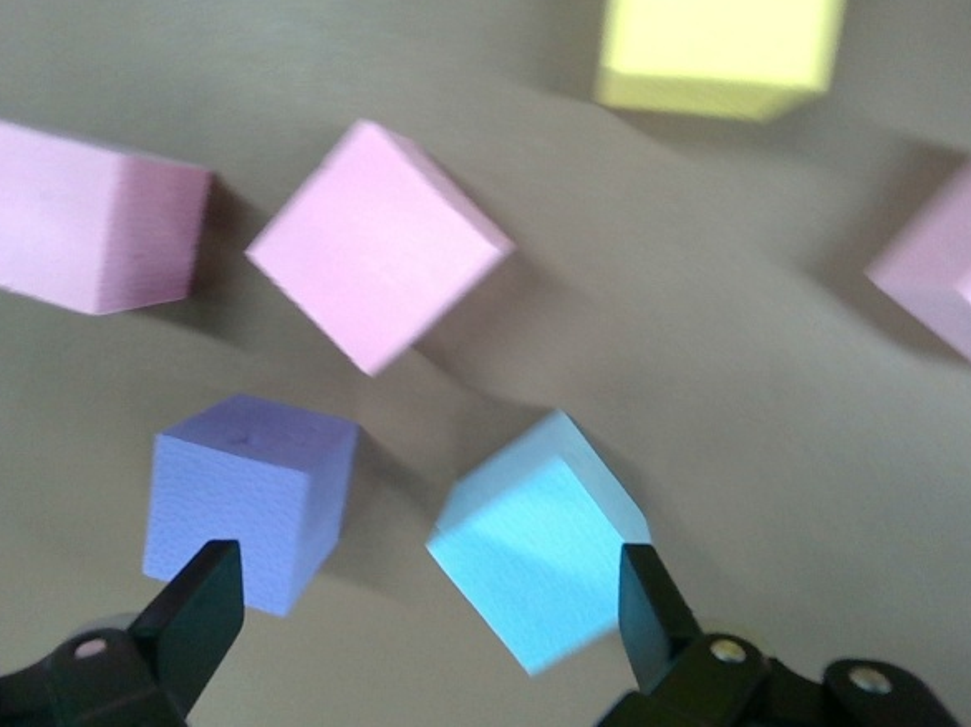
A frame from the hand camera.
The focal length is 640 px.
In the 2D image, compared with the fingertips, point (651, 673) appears lower.
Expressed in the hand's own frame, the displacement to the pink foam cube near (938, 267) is 0.166 m right, 0.081 m up and 0.055 m forward.
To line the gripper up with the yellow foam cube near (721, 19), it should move 0.084 m right and 0.153 m up.
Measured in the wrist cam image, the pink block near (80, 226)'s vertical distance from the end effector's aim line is 0.096 m up.
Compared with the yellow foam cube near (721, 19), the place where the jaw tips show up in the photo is lower.
